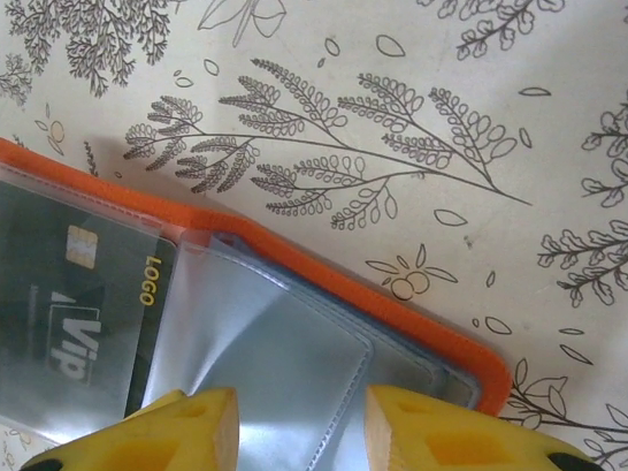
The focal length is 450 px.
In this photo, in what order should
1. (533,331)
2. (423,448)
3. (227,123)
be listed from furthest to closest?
(227,123) → (533,331) → (423,448)

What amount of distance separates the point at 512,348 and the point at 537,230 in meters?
0.024

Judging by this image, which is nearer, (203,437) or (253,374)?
(203,437)

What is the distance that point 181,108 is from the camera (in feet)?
0.401

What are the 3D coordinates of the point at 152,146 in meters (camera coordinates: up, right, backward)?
(0.026, -0.047, -0.130)

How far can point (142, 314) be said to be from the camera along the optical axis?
112 mm

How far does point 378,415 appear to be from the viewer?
8.1 cm

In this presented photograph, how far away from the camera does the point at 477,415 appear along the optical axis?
76mm

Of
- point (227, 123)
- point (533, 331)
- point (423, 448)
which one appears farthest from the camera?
point (227, 123)

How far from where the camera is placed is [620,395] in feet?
0.272

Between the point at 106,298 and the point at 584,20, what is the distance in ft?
0.386

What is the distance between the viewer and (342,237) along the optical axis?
0.105 m

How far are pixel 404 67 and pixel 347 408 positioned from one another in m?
0.071

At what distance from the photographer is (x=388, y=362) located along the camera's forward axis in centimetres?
9.1

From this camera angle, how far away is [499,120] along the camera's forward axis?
85mm

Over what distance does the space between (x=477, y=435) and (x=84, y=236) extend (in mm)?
97

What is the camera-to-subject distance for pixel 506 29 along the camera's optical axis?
0.268 ft

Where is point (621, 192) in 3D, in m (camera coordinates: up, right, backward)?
(0.007, 0.052, -0.078)

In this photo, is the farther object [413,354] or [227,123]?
[227,123]

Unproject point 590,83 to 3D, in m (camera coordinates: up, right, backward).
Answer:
(0.026, 0.047, -0.077)

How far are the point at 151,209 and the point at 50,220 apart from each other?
2.8cm

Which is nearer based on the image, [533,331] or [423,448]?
[423,448]

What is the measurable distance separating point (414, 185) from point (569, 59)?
0.035 metres
